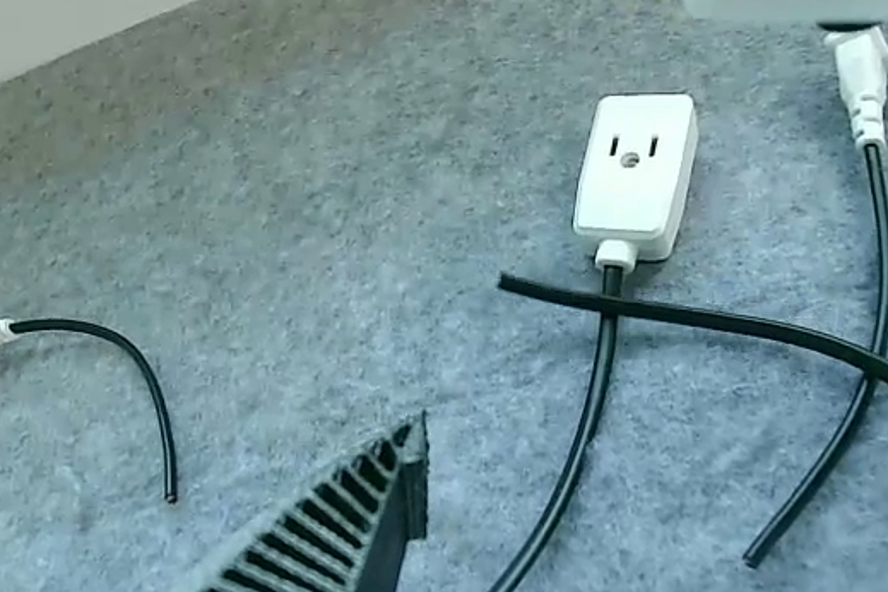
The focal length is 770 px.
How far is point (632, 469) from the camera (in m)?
0.20
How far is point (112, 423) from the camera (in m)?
0.27
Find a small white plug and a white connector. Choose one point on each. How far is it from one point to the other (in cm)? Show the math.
Small white plug: pixel (861, 53), depth ≈ 22.6 cm
White connector: pixel (640, 153), depth ≈ 22.9 cm
Gap in the image plane ≈ 6.9 cm
Depth gap = 22.9 - 22.6 = 0.3 cm
Total distance = √(gap in the image plane² + depth gap²) = √(6.9² + 0.3²) = 6.9 cm
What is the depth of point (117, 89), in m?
0.39
